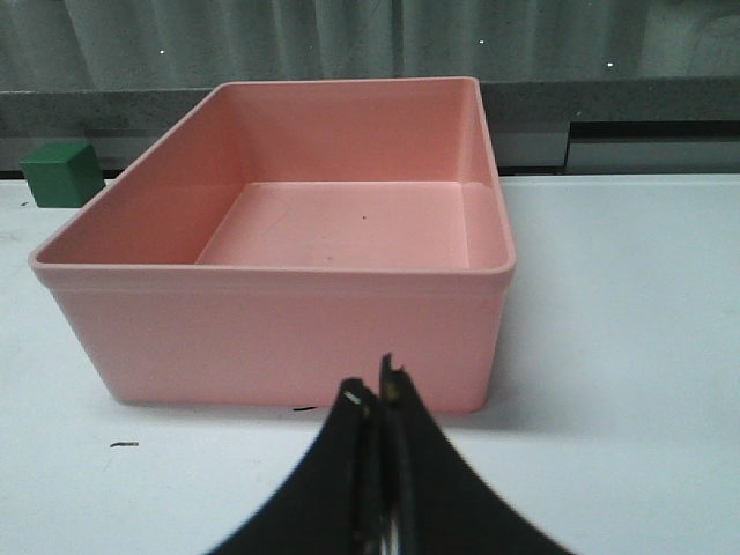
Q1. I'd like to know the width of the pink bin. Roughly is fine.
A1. Approx. 0.24 meters.

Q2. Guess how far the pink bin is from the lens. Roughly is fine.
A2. Approx. 0.50 meters.

